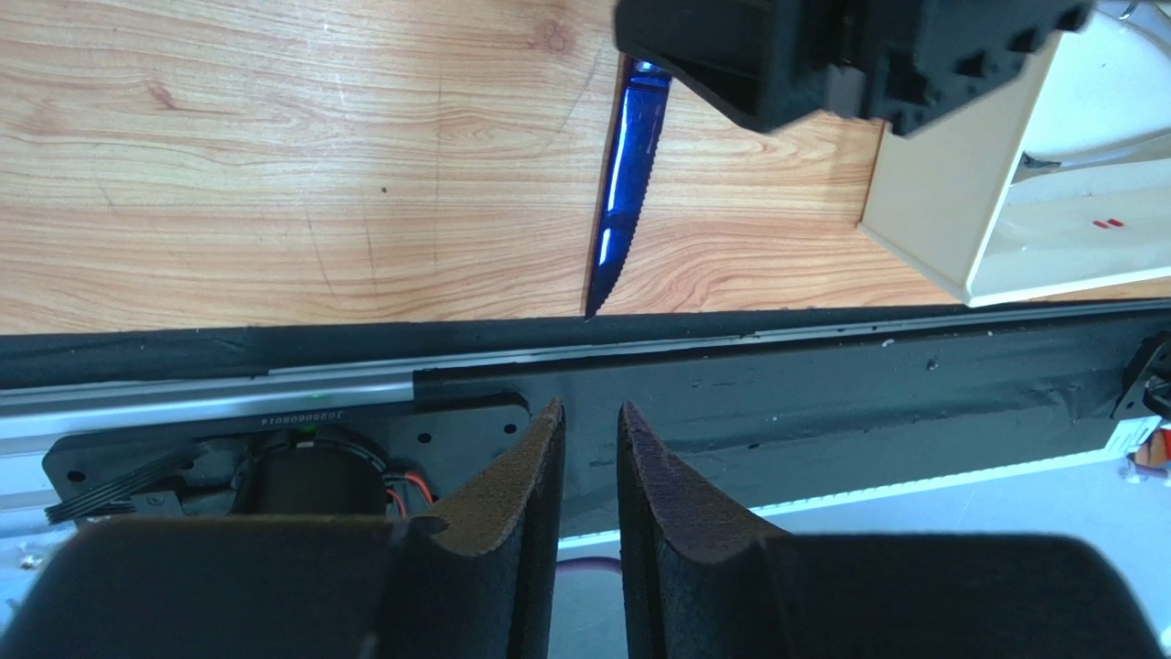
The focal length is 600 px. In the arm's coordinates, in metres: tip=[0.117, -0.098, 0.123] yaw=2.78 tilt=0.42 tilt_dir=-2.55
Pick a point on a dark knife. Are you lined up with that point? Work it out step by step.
Dark knife: at (636, 129)
Going straight down, the gripper lands at: (521, 235)
Gap right in the image ≈ 0.047 m
Gap up in the image ≈ 0.041 m
Image right, in the arm's axes = (cos(yaw), sin(yaw)) = (cos(2.78), sin(2.78)) = (-0.935, 0.354)
Image up, in the arm's axes = (-sin(yaw), cos(yaw)) = (-0.354, -0.935)
Move = gap right × image right + gap up × image up = 0.047 × (-0.935, 0.354) + 0.041 × (-0.354, -0.935) = (-0.058, -0.022) m
Target = tip + move = (0.117, -0.098) + (-0.058, -0.022) = (0.059, -0.120) m
Length of the move = √((-0.058)² + (-0.022)²) = 0.062 m
Lined up (within 0.02 m)? 0.062 ≥ 0.02, so no
